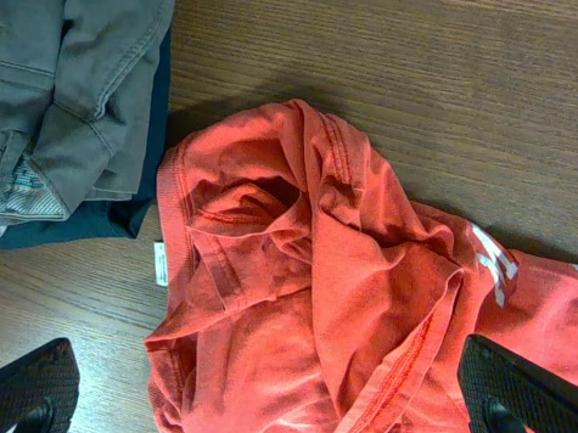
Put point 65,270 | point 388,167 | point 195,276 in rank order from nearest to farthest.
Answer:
1. point 388,167
2. point 195,276
3. point 65,270

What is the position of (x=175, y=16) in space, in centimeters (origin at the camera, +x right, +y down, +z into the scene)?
(-7.7, -13.6, 26.4)

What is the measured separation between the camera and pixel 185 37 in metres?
0.266

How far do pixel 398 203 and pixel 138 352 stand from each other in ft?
0.757

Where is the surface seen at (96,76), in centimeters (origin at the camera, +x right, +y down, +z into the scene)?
(-10.0, -7.3, 20.0)

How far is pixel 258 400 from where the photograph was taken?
28.0 centimetres

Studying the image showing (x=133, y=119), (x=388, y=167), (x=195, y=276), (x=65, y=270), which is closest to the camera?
(x=133, y=119)

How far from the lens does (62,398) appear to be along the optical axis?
3.42 inches

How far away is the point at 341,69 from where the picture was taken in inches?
10.30

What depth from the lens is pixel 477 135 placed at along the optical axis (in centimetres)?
26.1

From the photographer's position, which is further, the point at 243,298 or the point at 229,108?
the point at 229,108

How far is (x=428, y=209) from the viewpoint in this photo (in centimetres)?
26.7

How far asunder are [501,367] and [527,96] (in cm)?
23.1

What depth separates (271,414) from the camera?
0.929ft

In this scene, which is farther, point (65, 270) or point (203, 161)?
point (65, 270)

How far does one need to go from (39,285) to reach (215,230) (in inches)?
6.74

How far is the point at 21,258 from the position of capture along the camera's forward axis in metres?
0.306

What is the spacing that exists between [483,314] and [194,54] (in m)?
0.260

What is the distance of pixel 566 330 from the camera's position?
0.856ft

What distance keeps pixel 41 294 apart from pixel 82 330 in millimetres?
43

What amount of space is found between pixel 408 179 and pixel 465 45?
0.296 ft

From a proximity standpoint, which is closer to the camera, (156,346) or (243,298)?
(243,298)

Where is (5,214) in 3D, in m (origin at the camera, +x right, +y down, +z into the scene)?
(-0.168, -0.001, 0.224)
